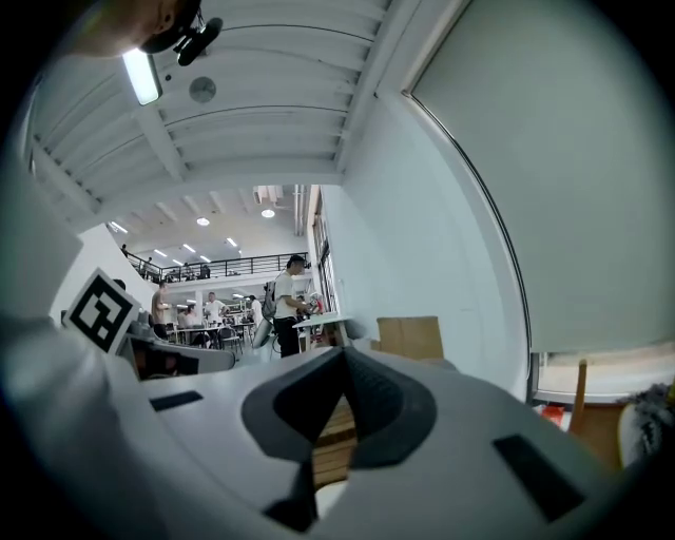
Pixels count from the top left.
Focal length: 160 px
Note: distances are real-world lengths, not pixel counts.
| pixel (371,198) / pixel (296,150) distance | 112 cm |
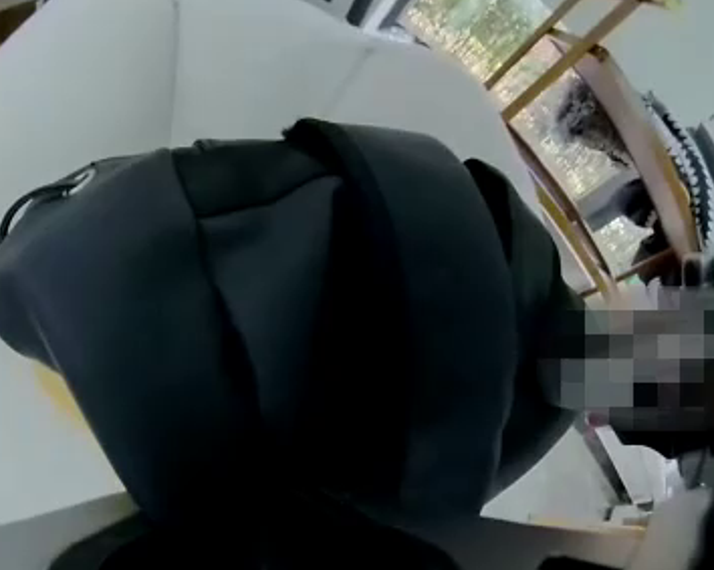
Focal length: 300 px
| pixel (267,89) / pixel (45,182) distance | 28 cm |
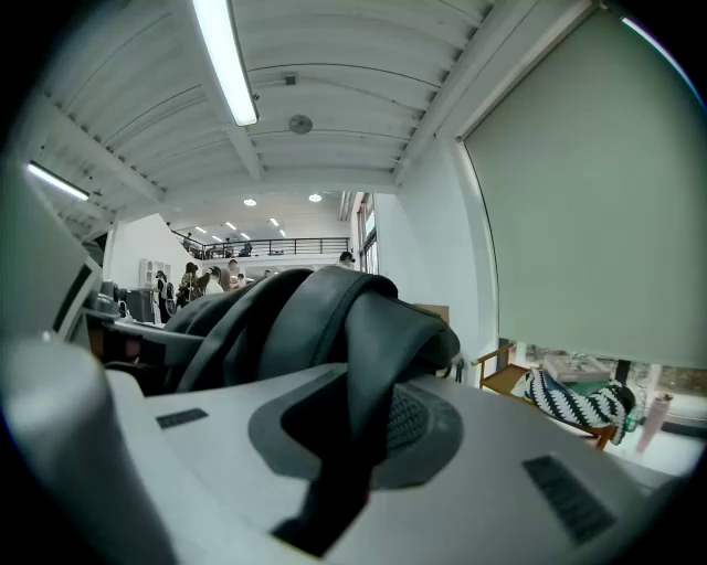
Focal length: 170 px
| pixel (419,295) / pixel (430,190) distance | 117 cm |
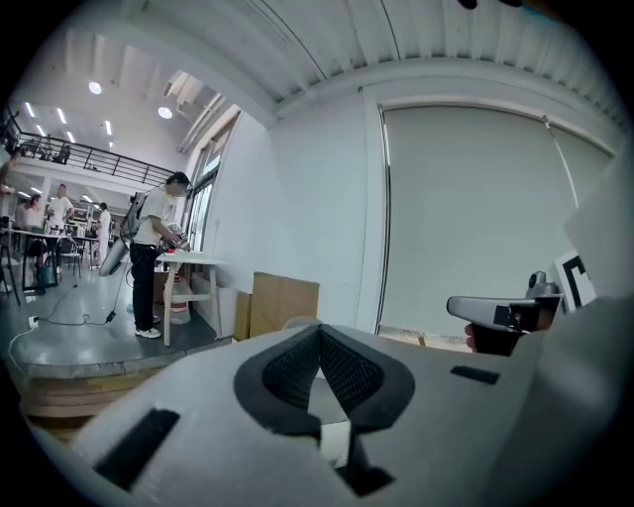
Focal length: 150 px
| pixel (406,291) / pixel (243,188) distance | 183 cm |
